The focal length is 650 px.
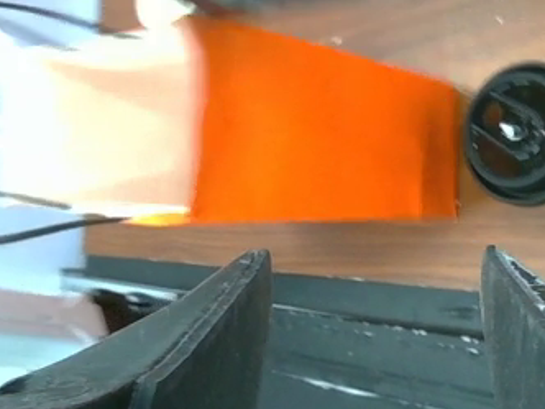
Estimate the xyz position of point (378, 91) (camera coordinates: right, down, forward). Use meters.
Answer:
(0.072, -0.077, 0.433)

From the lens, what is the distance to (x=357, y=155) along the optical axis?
0.420 m

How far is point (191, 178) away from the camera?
33.1cm

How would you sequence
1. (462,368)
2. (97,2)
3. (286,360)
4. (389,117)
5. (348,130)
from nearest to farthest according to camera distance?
1. (348,130)
2. (389,117)
3. (462,368)
4. (286,360)
5. (97,2)

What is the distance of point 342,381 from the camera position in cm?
59.1

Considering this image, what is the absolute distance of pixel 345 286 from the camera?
60.3cm

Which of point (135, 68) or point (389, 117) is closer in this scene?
point (135, 68)

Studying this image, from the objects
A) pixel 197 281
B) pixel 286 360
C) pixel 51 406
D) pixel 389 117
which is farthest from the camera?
pixel 197 281

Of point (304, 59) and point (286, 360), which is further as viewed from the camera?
point (286, 360)

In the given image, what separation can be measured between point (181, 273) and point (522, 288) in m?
0.689

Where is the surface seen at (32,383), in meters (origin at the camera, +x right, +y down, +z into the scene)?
(-0.028, 0.021, 0.083)

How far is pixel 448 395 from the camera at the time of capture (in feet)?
1.677

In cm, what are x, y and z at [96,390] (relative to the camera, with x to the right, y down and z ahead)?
(-2.0, 2.1, 7.8)

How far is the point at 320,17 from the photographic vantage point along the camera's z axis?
25.21 inches

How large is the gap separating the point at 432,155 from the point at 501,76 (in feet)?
0.367

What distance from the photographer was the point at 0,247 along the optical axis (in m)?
0.918

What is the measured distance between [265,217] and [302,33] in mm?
345

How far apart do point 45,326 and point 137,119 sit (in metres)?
0.306

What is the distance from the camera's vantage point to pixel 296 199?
1.259ft

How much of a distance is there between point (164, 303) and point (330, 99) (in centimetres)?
47.4

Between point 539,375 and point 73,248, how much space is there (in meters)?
0.944

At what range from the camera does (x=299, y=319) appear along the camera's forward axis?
63.8cm

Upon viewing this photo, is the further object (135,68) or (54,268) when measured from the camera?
(54,268)
